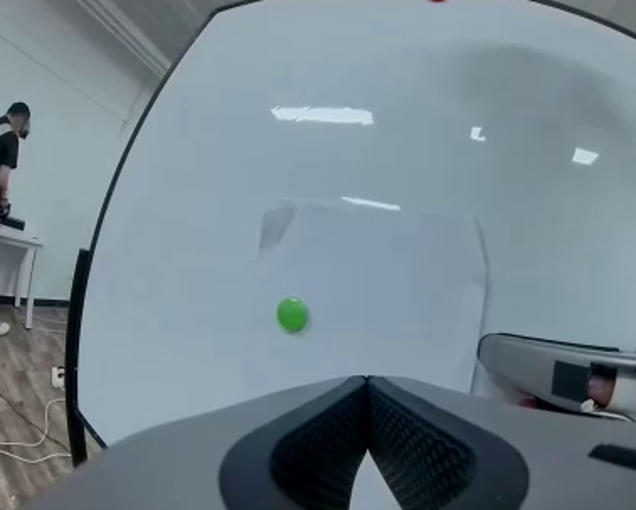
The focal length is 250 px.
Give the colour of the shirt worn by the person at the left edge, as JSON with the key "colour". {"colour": "black"}
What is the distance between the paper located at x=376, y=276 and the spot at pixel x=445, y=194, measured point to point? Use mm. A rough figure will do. Approximately 97 mm
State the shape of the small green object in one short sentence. The small green object is round.
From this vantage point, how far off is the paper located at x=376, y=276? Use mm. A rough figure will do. Approximately 213 mm
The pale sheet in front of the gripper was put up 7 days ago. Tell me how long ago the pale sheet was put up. 7 days ago
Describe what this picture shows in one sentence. A gripper faces a glossy whiteboard with a pale sheet and a round green piece on it, while a person stands by a table at the far left.
